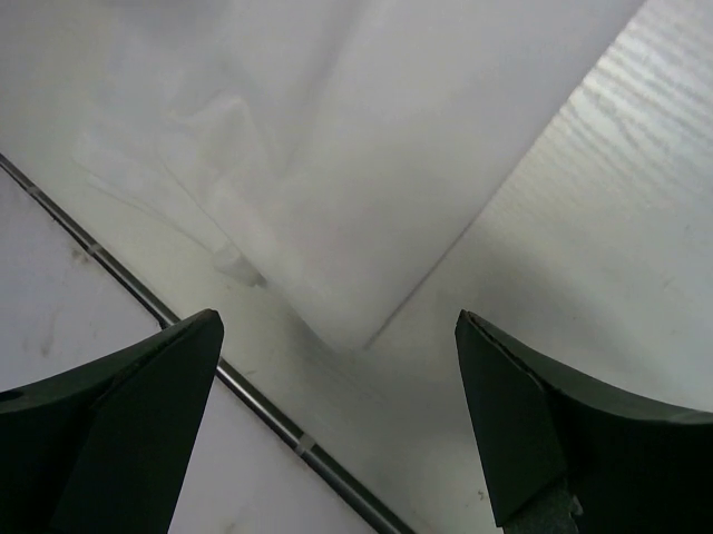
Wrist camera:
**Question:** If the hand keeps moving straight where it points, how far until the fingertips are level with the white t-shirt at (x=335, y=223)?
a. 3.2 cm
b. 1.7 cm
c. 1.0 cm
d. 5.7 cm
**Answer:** d. 5.7 cm

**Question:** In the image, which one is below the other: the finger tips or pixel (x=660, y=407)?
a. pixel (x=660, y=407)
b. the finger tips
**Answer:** a. pixel (x=660, y=407)

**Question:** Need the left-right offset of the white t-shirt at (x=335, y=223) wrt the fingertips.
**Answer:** 0.3 cm left.

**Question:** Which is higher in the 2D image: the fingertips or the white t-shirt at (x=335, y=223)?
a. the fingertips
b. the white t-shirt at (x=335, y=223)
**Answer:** b. the white t-shirt at (x=335, y=223)

